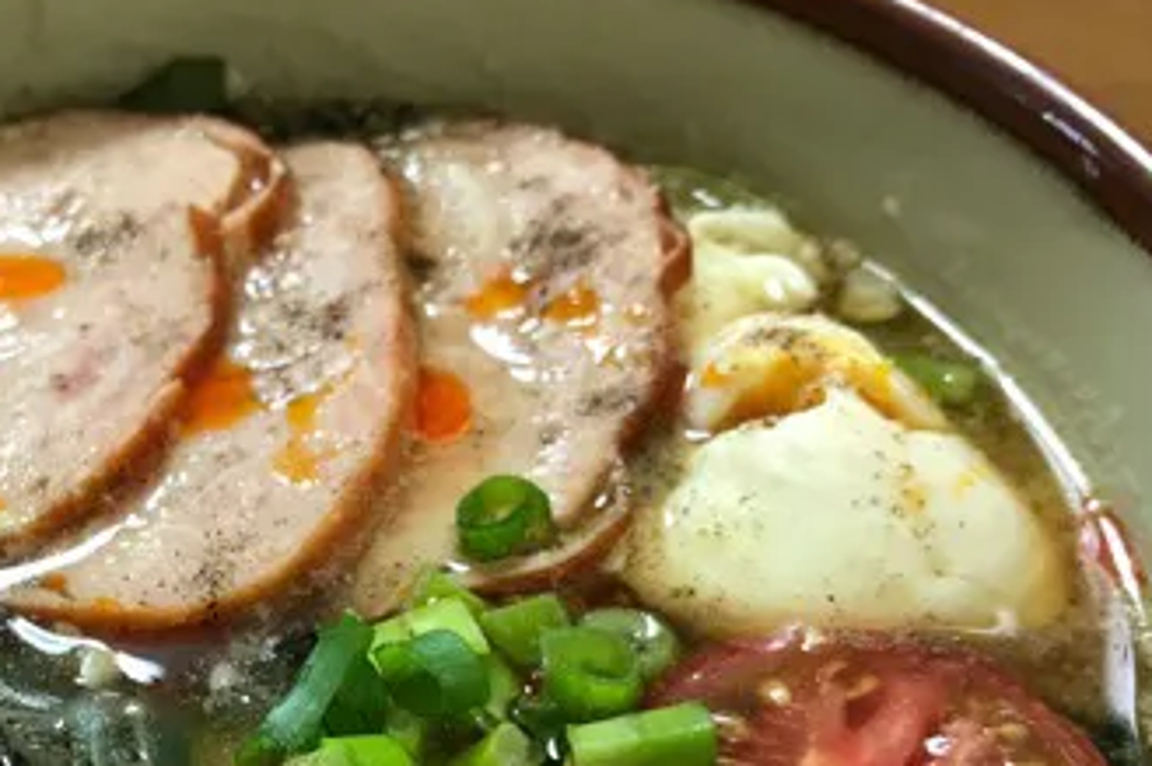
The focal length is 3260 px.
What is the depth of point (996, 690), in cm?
33.5
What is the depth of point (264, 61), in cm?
40.3
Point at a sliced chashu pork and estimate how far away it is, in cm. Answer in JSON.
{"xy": [22, 327], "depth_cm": 37.6}
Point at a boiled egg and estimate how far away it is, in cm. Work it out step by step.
Pixel: (842, 529)
Endpoints: (635, 519), (1055, 543)
Apparent span = sqrt((1055 - 635)^2 + (543 - 519)^2) = 421 px
Real span ≈ 4.5 cm
Depth = focal length * real span / apparent span = 3260 * 4.5 / 421 = 34.8 cm
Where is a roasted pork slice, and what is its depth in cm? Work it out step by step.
Pixel: (523, 337)
Endpoints: (477, 582), (565, 134)
Apparent span = sqrt((565 - 477)^2 + (582 - 134)^2) = 457 px
Real span ≈ 5.2 cm
Depth = focal length * real span / apparent span = 3260 * 5.2 / 457 = 37.1 cm
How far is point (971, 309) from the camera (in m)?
0.38
